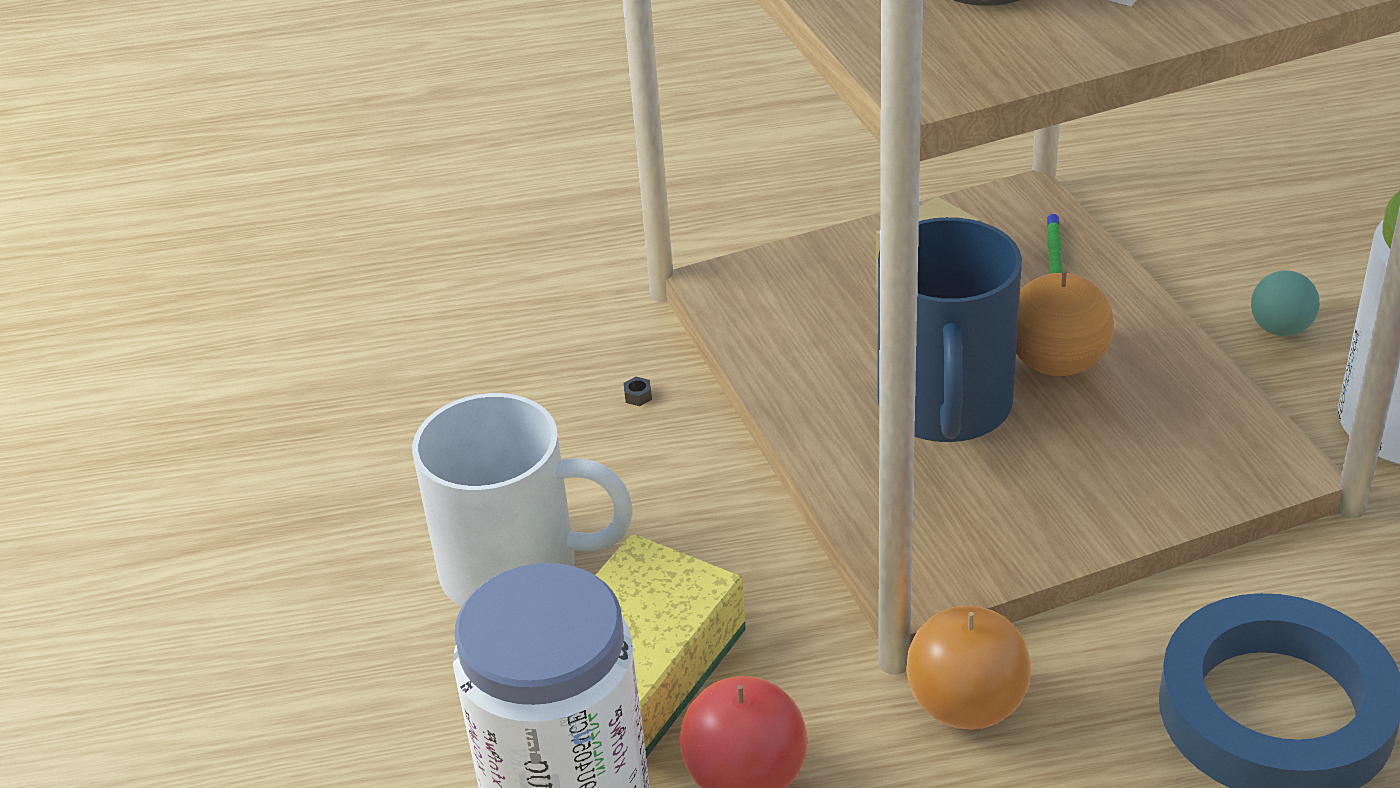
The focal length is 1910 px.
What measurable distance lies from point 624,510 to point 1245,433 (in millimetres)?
354

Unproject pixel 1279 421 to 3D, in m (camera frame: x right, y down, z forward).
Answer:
(0.327, 0.015, 1.078)

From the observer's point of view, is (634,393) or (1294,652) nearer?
(1294,652)

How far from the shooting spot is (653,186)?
1.166 metres

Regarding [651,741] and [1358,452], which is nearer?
[651,741]

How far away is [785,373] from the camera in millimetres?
1135

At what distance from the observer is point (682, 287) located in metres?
1.206

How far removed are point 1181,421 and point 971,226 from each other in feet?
0.535

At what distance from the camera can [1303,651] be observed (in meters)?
0.963

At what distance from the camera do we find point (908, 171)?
0.777m

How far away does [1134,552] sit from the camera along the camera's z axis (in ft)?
3.303

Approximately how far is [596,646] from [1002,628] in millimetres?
226

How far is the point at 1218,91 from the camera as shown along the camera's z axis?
1.376m

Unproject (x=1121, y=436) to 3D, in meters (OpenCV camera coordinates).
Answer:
(0.237, 0.024, 1.076)

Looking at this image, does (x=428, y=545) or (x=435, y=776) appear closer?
(x=435, y=776)

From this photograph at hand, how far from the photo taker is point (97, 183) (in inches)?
53.87

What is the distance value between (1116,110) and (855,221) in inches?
9.61
